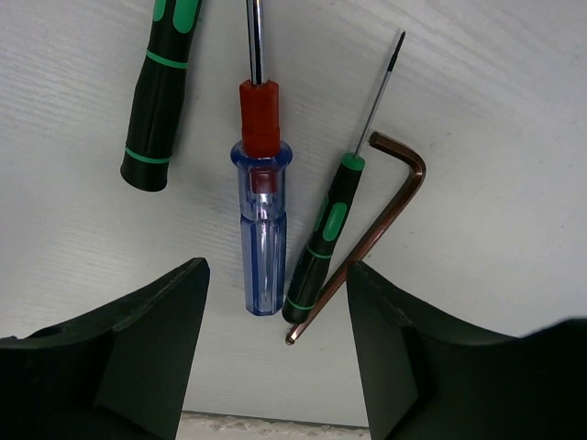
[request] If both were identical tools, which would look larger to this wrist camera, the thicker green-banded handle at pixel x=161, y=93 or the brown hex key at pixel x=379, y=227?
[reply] the thicker green-banded handle
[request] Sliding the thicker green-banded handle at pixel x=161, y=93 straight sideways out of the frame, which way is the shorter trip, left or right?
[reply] left
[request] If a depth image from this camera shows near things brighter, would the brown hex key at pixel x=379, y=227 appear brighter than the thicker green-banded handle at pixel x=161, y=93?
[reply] no
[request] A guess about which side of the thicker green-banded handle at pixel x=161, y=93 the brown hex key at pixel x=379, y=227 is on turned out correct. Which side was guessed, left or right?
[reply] right
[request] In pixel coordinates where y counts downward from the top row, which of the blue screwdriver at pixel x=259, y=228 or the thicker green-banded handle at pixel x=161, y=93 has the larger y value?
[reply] the blue screwdriver
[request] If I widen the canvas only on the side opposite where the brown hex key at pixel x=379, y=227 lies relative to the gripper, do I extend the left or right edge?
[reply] left
